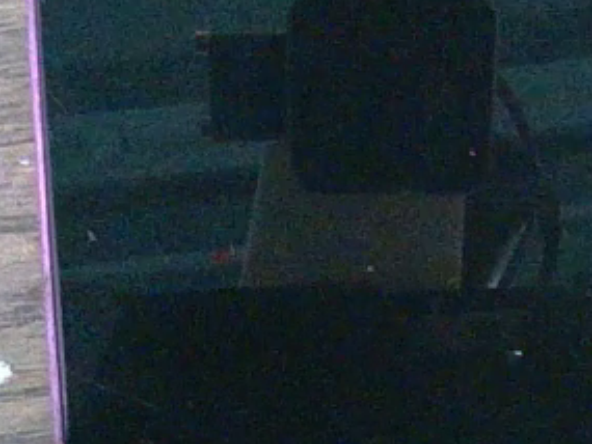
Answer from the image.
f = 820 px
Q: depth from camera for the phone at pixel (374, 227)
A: ~8.5 cm
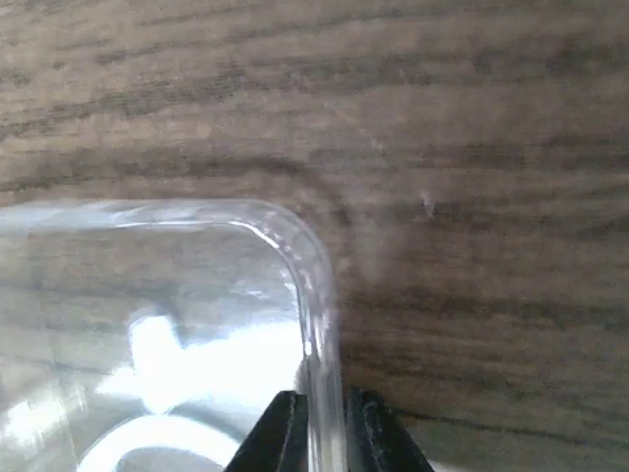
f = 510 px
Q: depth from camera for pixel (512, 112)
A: ~7.2 cm
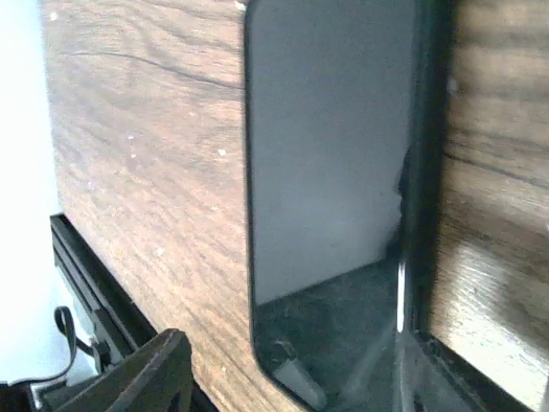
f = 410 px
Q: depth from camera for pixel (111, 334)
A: ~36.6 cm
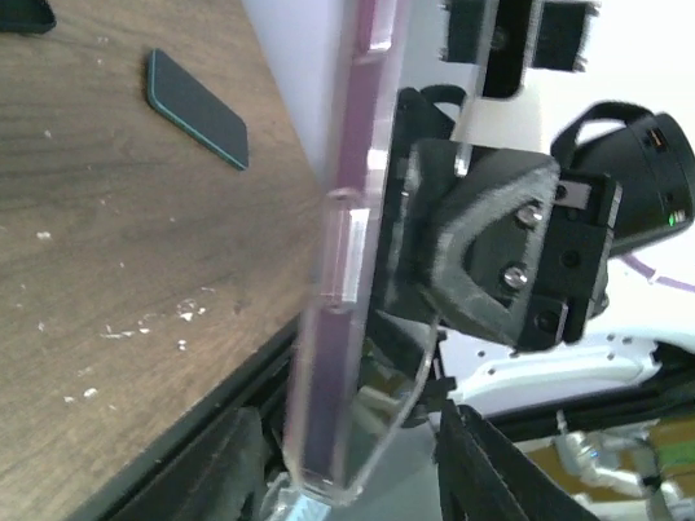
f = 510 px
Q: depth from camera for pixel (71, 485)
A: ~29.0 cm
